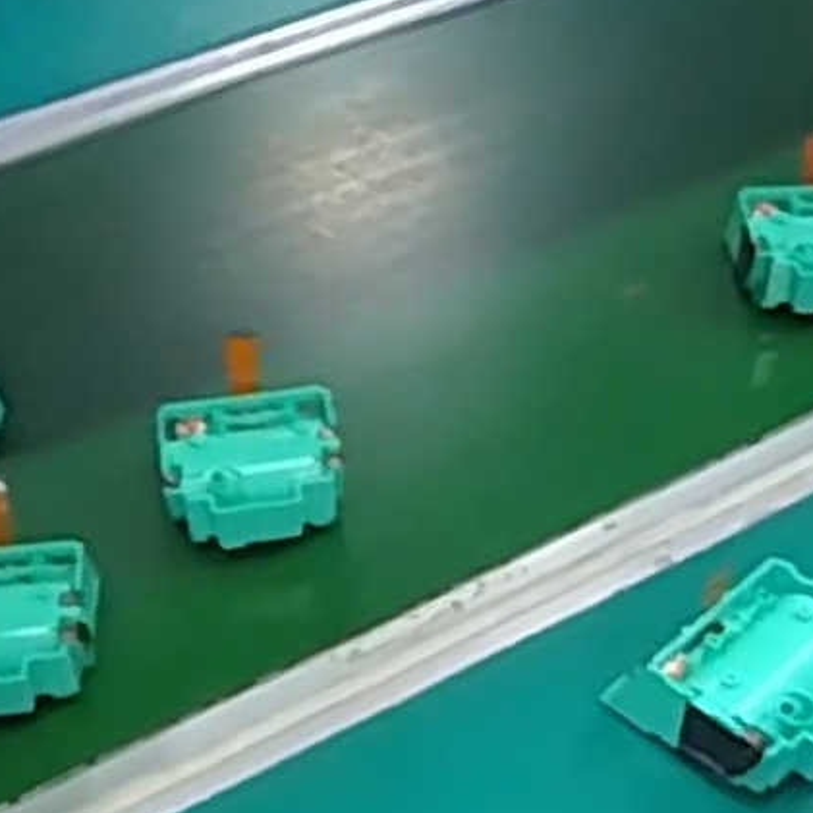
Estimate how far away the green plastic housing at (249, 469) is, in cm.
65.0
